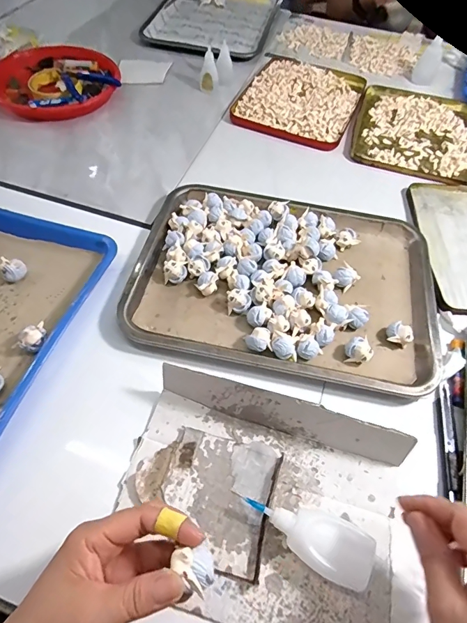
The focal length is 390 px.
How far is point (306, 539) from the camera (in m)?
0.302
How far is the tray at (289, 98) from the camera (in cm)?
71.0
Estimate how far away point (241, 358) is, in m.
0.454
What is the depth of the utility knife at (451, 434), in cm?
37.6
